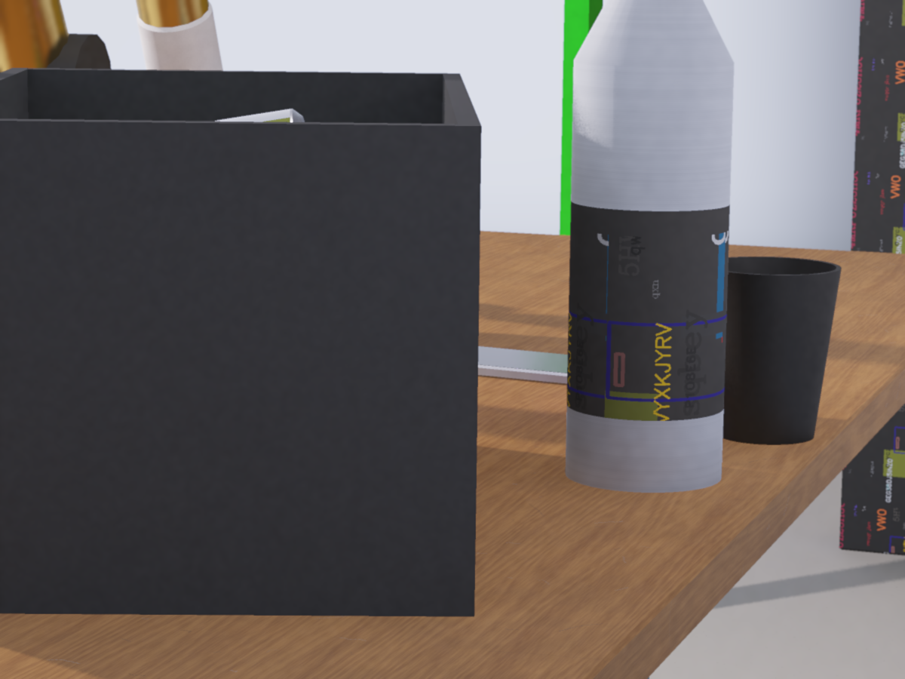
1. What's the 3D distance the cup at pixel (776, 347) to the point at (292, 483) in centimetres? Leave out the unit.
46.2
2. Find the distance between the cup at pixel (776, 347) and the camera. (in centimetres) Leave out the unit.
149.5
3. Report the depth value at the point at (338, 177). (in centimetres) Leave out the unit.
109.7
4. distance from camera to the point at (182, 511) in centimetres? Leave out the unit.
112.0
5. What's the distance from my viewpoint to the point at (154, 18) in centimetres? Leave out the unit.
194.0
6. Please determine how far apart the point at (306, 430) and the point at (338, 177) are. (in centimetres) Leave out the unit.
11.3
